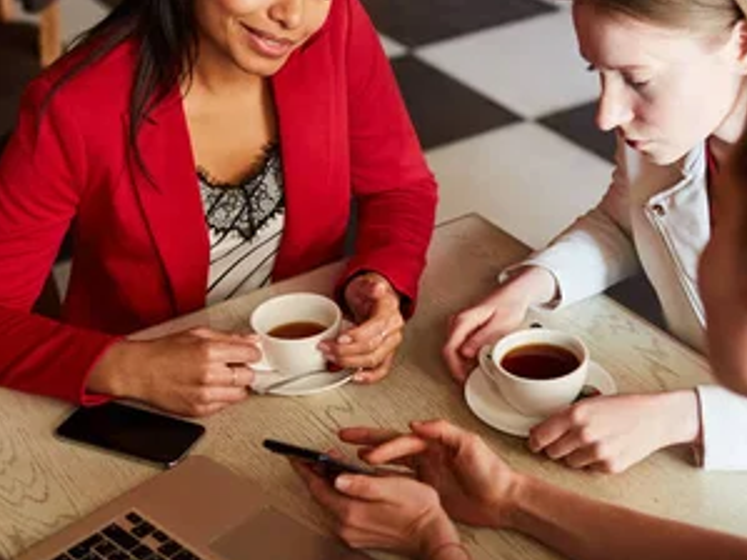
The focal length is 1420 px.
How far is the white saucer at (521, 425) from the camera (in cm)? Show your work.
Edges: (463, 395), (616, 388)
Actual size ≈ 13.8 cm
Size in the image = √((616 - 463)² + (395 - 388)²) = 153 px
Distance = focal length × actual size / size in the image = 1420 × 13.8 / 153 = 128.1 cm
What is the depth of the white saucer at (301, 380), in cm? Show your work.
Edges: (252, 380), (350, 382)
Actual size ≈ 9.1 cm
Size in the image = √((350 - 252)² + (382 - 380)²) = 98 px
Distance = focal length × actual size / size in the image = 1420 × 9.1 / 98 = 131.9 cm
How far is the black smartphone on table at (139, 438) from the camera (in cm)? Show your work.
Edges: (66, 416), (193, 448)
Actual size ≈ 11.6 cm
Size in the image = √((193 - 66)² + (448 - 416)²) = 131 px
Distance = focal length × actual size / size in the image = 1420 × 11.6 / 131 = 125.7 cm
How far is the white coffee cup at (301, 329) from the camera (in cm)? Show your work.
Edges: (249, 324), (341, 324)
Actual size ≈ 8.9 cm
Size in the image = 341 - 249 = 92 px
Distance = focal length × actual size / size in the image = 1420 × 8.9 / 92 = 137.4 cm
